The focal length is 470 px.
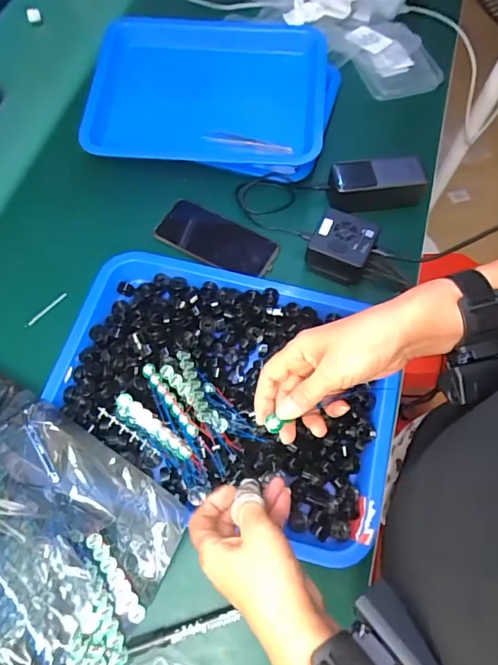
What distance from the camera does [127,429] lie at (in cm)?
48.8

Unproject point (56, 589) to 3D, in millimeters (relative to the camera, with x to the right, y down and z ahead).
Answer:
(-187, 250, 450)

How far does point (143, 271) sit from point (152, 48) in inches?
13.36

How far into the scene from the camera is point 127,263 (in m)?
0.60

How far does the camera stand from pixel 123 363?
0.53m

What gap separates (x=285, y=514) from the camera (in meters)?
0.39

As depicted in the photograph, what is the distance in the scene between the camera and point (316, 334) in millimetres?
377

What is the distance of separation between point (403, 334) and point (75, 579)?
1.278 ft

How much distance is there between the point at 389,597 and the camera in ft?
1.03

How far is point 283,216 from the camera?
2.206 feet

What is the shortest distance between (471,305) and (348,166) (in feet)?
1.24

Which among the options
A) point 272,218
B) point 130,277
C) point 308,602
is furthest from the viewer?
point 272,218

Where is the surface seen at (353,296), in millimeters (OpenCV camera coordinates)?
(141, -49, 631)

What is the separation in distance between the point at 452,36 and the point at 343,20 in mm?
202

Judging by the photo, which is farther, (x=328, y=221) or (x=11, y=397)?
(x=328, y=221)

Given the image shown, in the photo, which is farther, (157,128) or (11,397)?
(157,128)

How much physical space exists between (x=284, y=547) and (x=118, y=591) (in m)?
0.24

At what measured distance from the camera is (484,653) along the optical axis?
249mm

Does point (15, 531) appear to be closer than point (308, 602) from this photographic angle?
No

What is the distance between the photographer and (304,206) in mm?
675

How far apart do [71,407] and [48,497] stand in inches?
3.86

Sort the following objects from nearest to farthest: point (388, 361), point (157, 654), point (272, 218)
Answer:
point (388, 361), point (157, 654), point (272, 218)

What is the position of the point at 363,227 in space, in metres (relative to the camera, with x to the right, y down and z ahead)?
(0.148, -0.136, 0.608)
